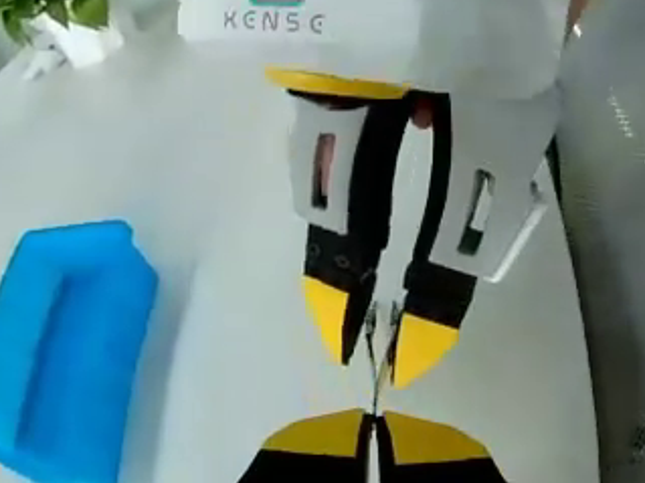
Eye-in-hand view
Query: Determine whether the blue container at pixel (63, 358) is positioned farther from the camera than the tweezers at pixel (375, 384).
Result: yes
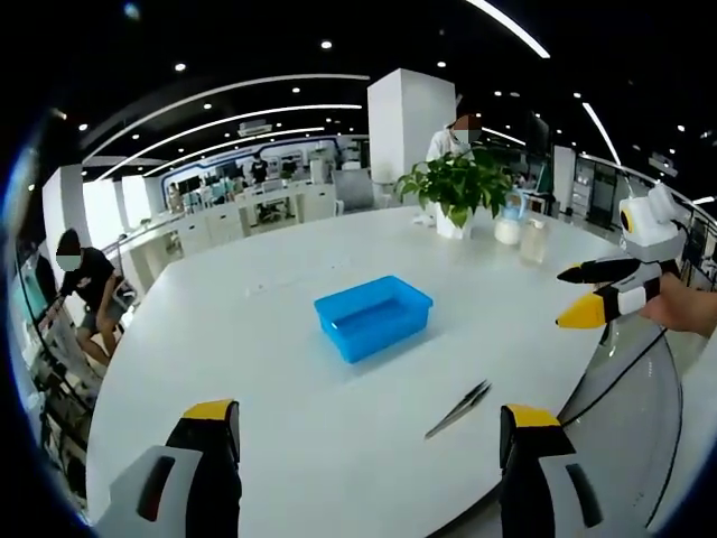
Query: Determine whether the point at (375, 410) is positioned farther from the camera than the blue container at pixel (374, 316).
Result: no
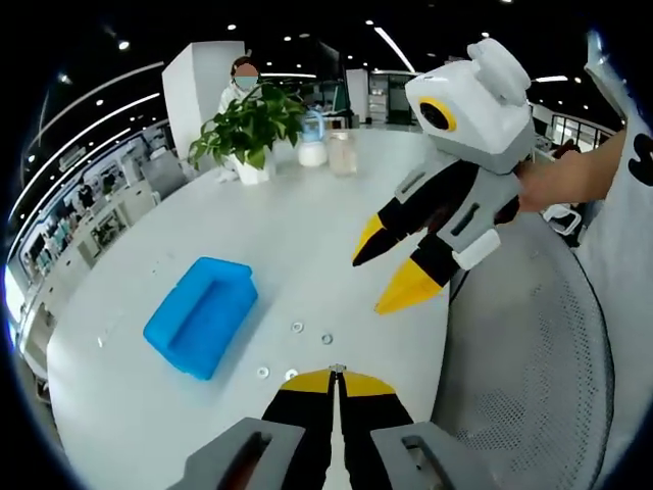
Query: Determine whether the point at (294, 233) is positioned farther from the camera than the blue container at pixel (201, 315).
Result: yes
